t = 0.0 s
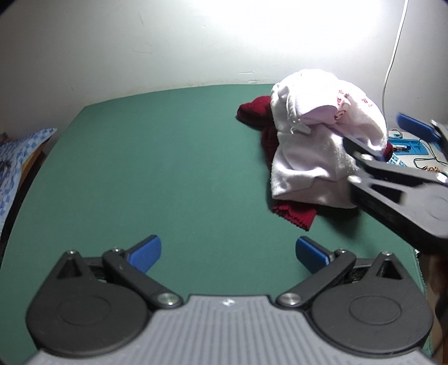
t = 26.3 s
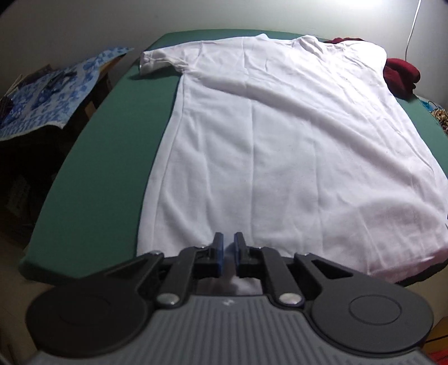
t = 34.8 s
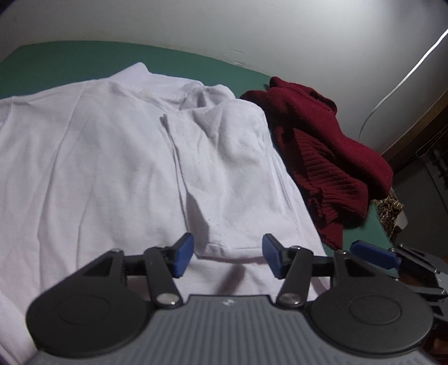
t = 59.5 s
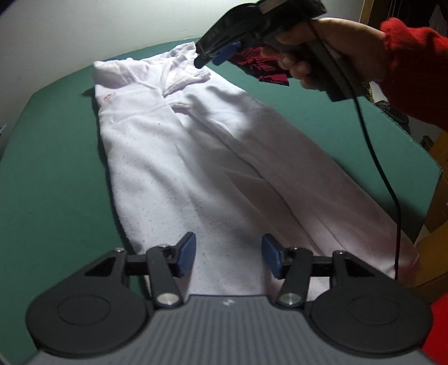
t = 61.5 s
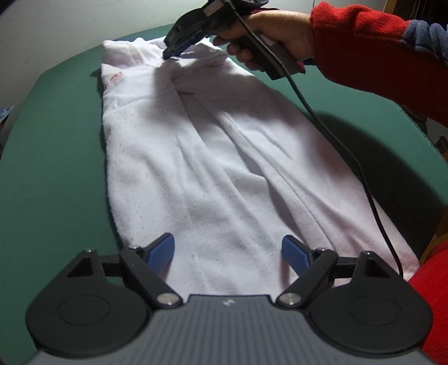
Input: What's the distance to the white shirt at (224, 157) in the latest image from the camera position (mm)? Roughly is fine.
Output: approx. 203 mm
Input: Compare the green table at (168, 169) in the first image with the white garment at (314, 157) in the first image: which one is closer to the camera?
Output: the white garment
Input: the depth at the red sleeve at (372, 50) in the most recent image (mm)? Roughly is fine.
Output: approx. 139 mm
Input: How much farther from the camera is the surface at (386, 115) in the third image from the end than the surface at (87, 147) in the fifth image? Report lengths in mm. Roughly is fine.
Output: 550 mm
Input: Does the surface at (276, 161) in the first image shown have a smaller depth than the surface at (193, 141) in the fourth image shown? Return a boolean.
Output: false
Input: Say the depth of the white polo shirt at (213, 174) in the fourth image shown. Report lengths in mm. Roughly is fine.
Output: approx. 201 mm
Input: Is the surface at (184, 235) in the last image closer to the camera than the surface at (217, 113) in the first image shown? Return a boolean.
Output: true
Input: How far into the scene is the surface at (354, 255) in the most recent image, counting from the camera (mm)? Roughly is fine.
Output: approx. 154 mm
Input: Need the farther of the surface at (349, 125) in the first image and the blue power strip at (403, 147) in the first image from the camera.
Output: the blue power strip at (403, 147) in the first image
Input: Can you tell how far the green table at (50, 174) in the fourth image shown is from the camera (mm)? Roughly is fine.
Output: approx. 203 mm
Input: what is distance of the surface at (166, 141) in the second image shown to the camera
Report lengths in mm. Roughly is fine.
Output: approx. 237 mm
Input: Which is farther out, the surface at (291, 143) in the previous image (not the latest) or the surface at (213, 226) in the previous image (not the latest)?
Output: the surface at (291, 143) in the previous image (not the latest)
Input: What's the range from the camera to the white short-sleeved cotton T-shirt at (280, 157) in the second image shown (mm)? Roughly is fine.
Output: approx. 223 mm
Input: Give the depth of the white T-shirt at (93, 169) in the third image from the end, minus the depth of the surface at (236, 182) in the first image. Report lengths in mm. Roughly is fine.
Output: -181 mm
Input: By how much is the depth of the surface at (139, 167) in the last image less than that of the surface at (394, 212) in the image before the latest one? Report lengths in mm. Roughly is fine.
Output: 27 mm
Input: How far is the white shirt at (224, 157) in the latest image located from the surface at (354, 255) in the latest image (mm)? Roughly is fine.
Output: approx. 153 mm
